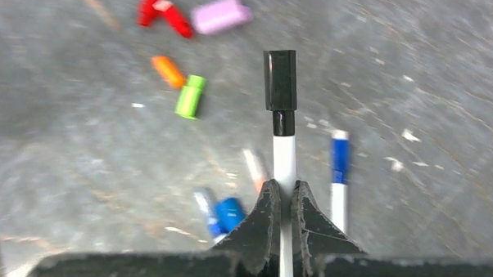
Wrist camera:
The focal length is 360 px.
* **estimated width of the pink highlighter at (218, 16):** 2.4 cm
* **the blue-capped pen at (341, 136) depth (from camera):** 26.6 cm
* **the green pen at (191, 91) z-depth:** 28.8 cm
* **the pink highlighter at (218, 16) length:** 4.5 cm
* **distance from camera to the pink highlighter at (218, 16):** 29.0 cm
